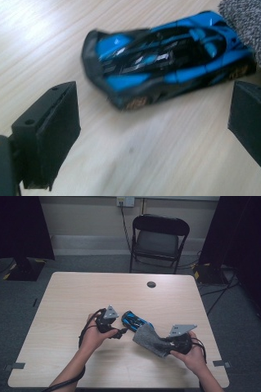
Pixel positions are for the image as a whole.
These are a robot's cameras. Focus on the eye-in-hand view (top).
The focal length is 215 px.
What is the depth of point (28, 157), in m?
0.064
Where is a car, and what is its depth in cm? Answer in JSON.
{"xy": [168, 63], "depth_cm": 16.4}
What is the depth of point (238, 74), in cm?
18.2
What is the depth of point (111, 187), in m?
0.144
